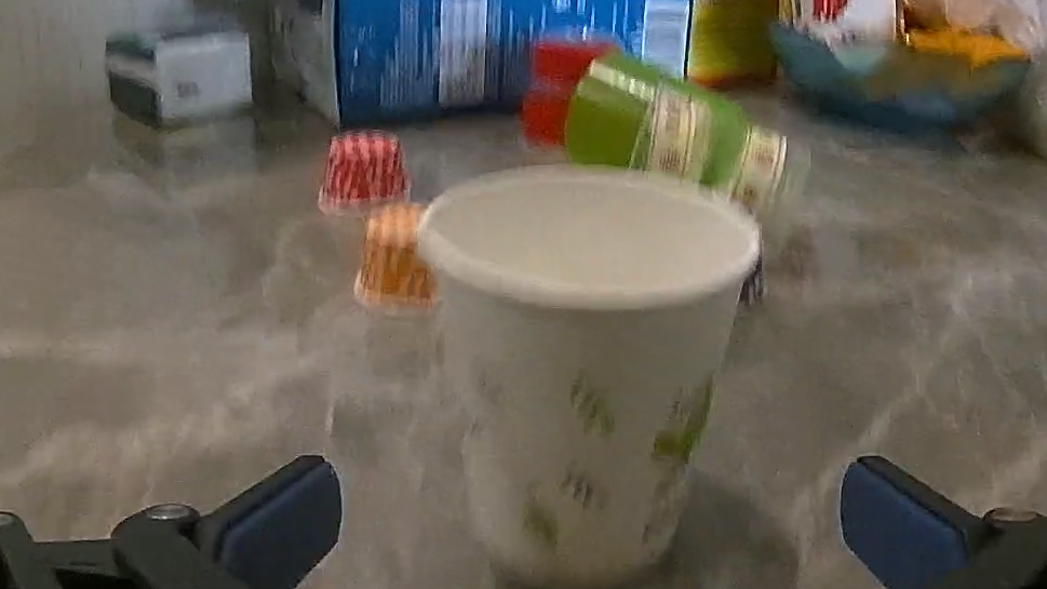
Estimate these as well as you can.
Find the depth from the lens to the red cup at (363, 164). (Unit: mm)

roughly 394 millimetres

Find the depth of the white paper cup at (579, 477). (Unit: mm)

roughly 159 millimetres

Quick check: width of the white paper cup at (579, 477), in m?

roughly 0.057 metres

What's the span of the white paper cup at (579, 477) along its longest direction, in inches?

roughly 3.8 inches

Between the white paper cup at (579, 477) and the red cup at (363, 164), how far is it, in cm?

roughly 27.8 centimetres

